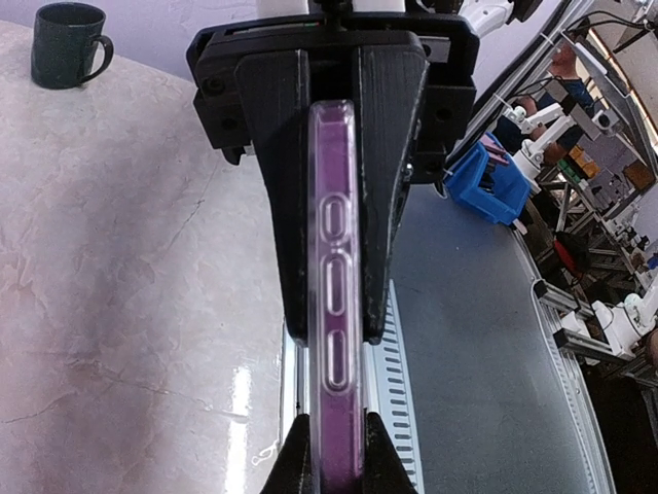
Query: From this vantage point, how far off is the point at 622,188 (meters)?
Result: Somewhere near 2.642 meters.
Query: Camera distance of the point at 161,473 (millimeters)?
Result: About 174 millimeters from the camera.
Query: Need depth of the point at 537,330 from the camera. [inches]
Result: It's about 20.9 inches away.
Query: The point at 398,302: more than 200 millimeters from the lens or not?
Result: yes
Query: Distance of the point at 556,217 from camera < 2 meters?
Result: no
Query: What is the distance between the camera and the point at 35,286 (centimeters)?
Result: The point at 35,286 sits about 19.7 centimeters away.
